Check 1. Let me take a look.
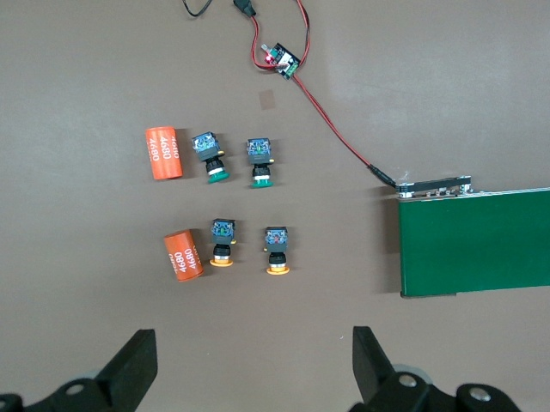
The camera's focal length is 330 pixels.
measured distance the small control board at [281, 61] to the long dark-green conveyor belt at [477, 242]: 40.9 centimeters
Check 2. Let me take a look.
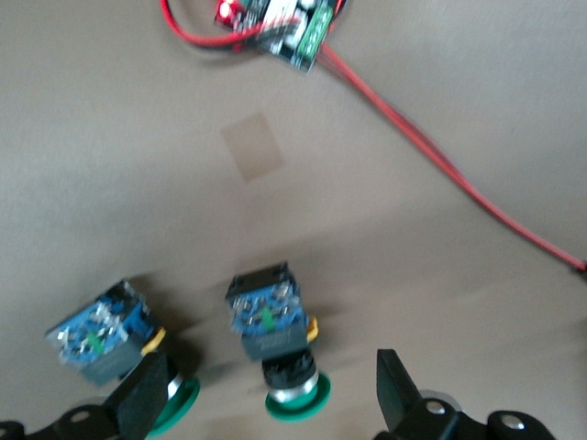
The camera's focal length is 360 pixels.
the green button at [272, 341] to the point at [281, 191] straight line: 7.9 centimeters
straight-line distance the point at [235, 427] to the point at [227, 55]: 22.1 centimeters
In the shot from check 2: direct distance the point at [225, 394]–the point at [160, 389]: 8.7 centimeters
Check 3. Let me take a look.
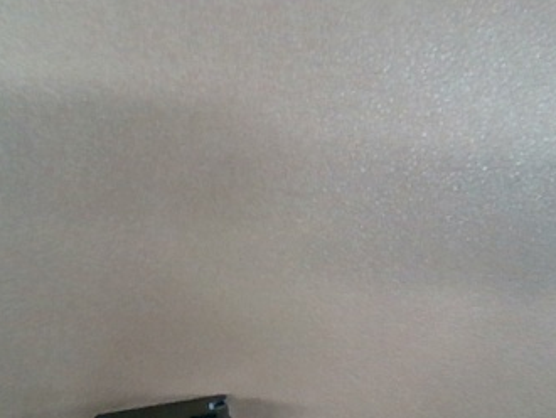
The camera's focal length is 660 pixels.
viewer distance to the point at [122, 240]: 14.7 centimeters
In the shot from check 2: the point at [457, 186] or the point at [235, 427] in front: The point at [457, 186]
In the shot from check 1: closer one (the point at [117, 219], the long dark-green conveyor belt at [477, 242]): The long dark-green conveyor belt at [477, 242]
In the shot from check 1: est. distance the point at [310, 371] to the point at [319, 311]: 12.2 centimeters
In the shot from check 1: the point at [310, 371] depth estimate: 62.0 centimeters
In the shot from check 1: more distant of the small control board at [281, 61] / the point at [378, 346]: The small control board at [281, 61]
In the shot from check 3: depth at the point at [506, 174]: 15.1 centimeters
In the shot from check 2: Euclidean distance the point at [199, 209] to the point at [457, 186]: 14.0 centimeters
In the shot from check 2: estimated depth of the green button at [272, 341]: 18.4 centimeters
